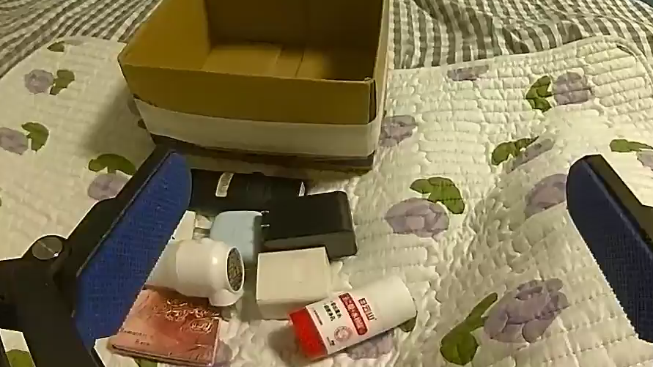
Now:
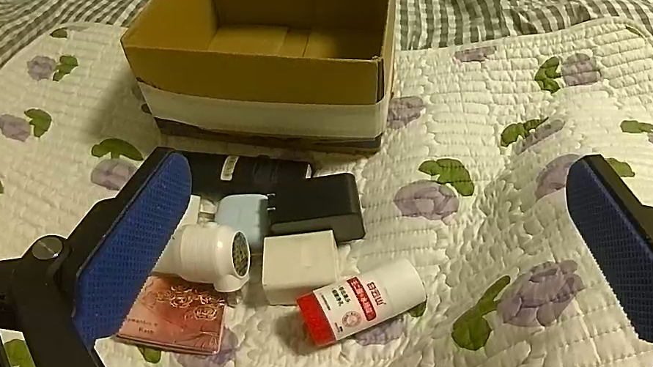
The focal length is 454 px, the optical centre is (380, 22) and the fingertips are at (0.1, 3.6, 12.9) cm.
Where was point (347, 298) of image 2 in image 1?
[338, 313]
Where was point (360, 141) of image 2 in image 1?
[353, 159]
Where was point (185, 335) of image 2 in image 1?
[181, 348]
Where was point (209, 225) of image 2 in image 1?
[204, 241]
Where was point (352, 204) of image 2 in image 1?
[345, 222]
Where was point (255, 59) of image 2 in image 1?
[249, 79]
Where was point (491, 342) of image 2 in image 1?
[478, 357]
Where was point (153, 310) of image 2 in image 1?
[149, 323]
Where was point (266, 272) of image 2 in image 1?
[260, 287]
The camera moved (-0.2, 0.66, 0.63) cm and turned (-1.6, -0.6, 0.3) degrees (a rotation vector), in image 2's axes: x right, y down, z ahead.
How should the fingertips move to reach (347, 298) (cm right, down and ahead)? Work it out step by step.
In image 1: (338, 313)
Lens distortion: too large to triangulate
Depth by eye ≈ 23.1 cm
Right of the camera ≈ -2.0 cm
Down from the camera ≈ 16.2 cm
Offset = (right, down, depth) - fingertips = (-2.0, 16.2, 23.1) - (0.1, 3.6, 12.9) = (-2.1, 12.6, 10.2) cm
Would the fingertips close on that exact spot? no
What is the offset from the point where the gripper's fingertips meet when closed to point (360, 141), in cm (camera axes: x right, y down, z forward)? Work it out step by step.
In image 1: (353, 159)
Lens distortion: small
Corrected for the turn = (353, 159) rotated by (1.6, 0.6, -0.3) degrees = (359, 145)
Disparity in y = 145 - 141 = 4 px, too small to triangulate
Depth by eye ≈ 36.8 cm
Right of the camera ≈ -1.6 cm
Down from the camera ≈ 9.8 cm
Offset = (right, down, depth) - fingertips = (-1.6, 9.8, 36.8) - (0.1, 3.6, 12.9) = (-1.7, 6.2, 23.9) cm
Would the fingertips close on that exact spot? no
